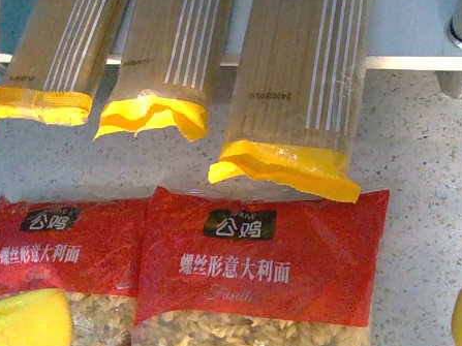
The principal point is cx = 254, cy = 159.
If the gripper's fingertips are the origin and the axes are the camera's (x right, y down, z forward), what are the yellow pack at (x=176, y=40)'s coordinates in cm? (-5.5, -11.5, 18.2)
